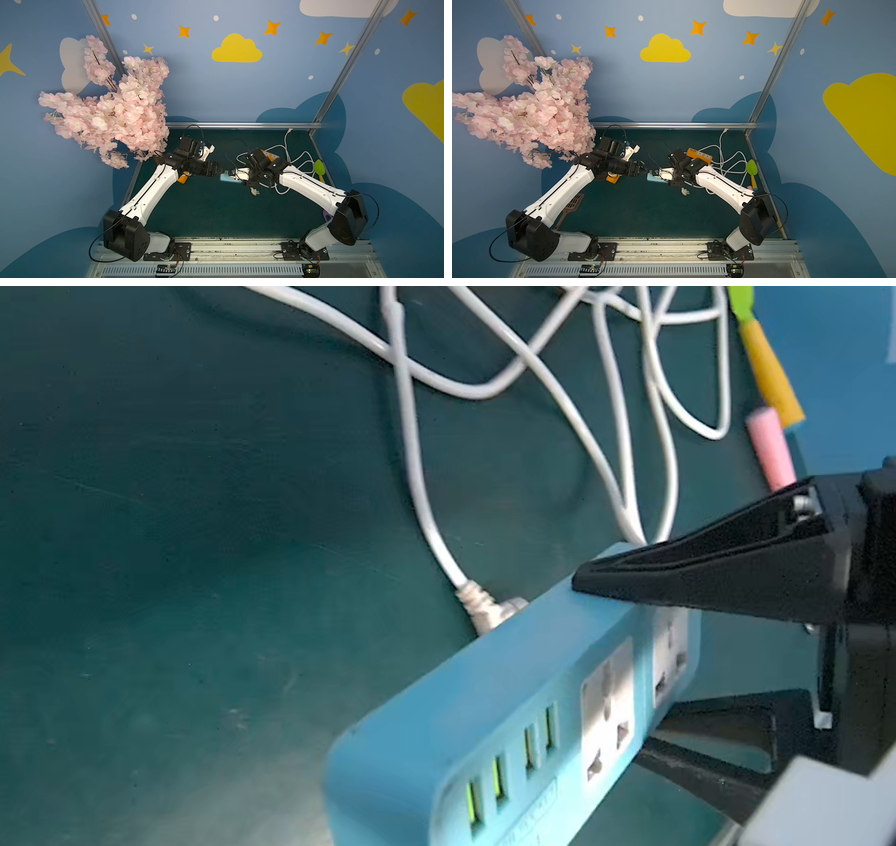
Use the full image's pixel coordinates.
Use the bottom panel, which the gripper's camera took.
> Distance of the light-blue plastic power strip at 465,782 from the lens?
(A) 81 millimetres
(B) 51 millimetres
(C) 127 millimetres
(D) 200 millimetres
C
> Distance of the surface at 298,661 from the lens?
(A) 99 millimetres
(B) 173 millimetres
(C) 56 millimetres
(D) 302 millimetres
D
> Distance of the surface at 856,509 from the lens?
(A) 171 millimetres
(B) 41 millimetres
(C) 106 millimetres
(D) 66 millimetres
A
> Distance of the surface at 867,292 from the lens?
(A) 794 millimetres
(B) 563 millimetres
B
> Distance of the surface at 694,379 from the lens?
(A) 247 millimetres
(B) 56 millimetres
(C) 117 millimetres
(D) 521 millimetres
D
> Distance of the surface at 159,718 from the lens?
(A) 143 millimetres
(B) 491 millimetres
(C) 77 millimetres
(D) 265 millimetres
D
